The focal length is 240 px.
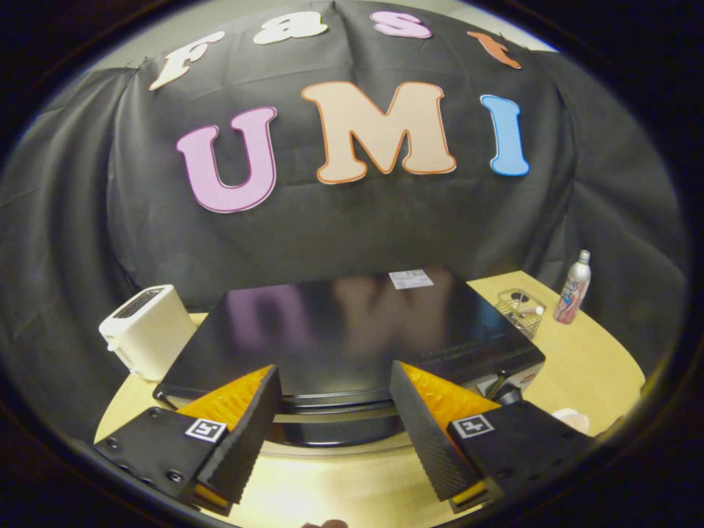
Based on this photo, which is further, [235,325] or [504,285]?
[504,285]

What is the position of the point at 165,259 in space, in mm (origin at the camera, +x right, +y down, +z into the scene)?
(-586, -25, 590)

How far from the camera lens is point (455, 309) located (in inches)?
8.72

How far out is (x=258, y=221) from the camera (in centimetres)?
57.4

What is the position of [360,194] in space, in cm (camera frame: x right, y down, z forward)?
(2.1, -19.2, 55.8)

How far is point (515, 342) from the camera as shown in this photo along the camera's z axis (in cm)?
16.0

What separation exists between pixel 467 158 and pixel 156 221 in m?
0.91

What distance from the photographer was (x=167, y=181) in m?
0.50

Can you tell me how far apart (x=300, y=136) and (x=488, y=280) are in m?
0.69

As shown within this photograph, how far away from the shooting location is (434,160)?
0.52 metres

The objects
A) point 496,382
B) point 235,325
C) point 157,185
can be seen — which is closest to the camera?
point 496,382

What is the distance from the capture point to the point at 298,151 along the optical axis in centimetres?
50.3

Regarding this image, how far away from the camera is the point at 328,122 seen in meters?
0.47

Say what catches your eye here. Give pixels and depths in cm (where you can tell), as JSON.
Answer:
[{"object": "pale worktop", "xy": [586, 352]}, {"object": "toaster oven", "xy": [351, 329], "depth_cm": 21.1}]

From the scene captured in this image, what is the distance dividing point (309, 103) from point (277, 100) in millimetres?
84

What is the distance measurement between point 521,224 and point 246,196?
806 millimetres

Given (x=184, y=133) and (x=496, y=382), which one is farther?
(x=184, y=133)

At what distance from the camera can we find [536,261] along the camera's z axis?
67.8cm
